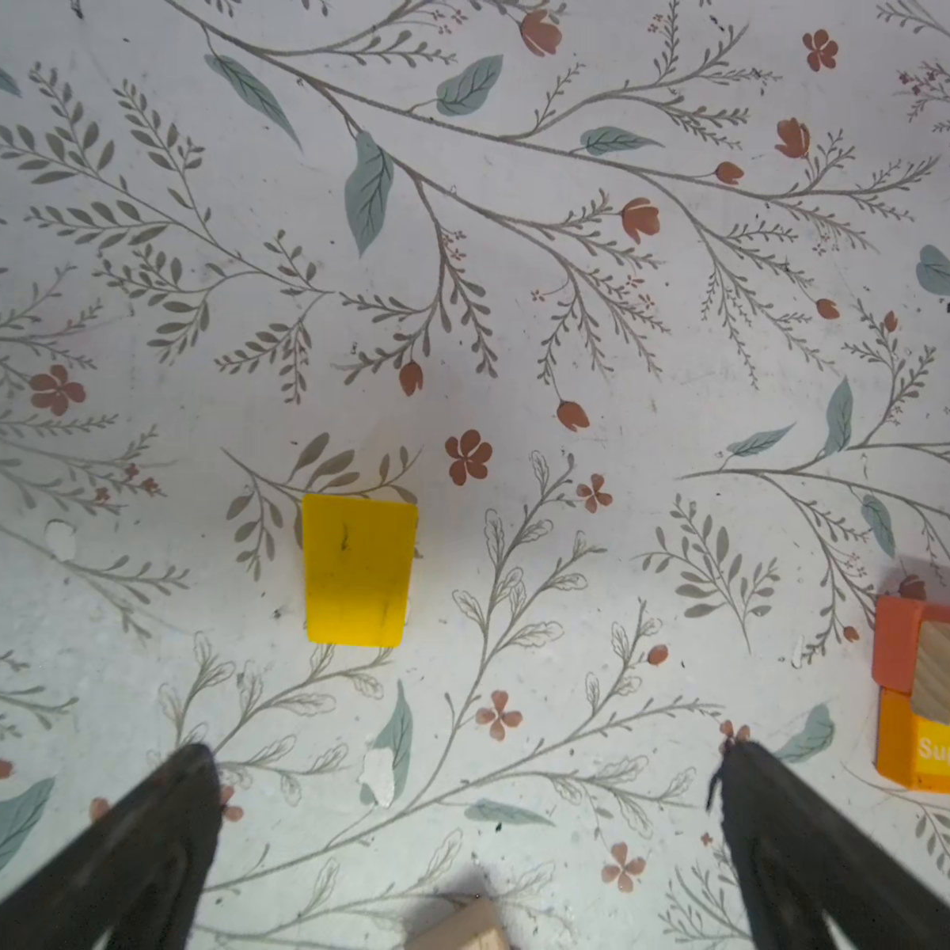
[request] Across the image, toward the yellow block at column 359, row 536, which way does the orange block at column 898, row 615 need to go? Left or right?
[reply] Left.
[request] What horizontal direction, left or right, takes the plain wood block at column 481, row 918 to the orange block at column 898, row 615 in this picture?
[reply] Right.
[request] If the plain wood block at column 481, row 918 were slid to the yellow block at column 359, row 536, which way would it move in the image, down or up?
[reply] Up.
[request] In the image, going from the orange block at column 898, row 615 to the plain wood block at column 481, row 918, is the direction up or down?
[reply] Down.
